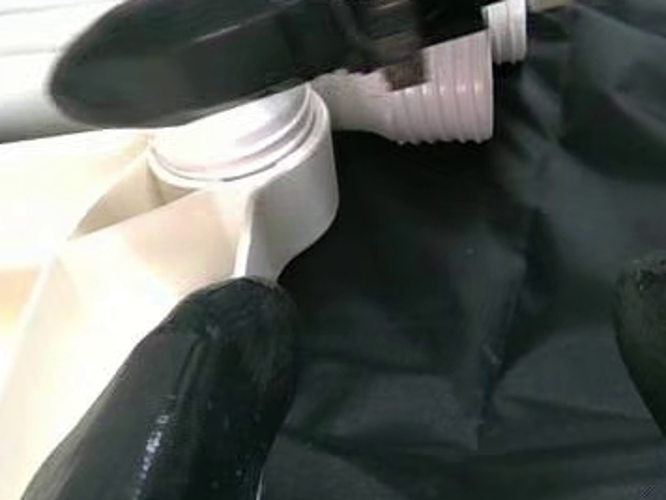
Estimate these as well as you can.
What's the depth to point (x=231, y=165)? The estimated depth of point (x=231, y=165) from the camera is 7.9 in.
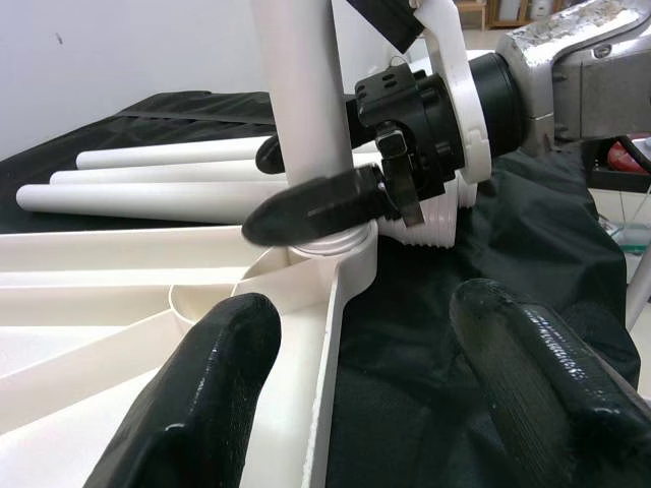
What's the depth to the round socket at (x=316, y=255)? The estimated depth of the round socket at (x=316, y=255) from the camera is 9.2 in.
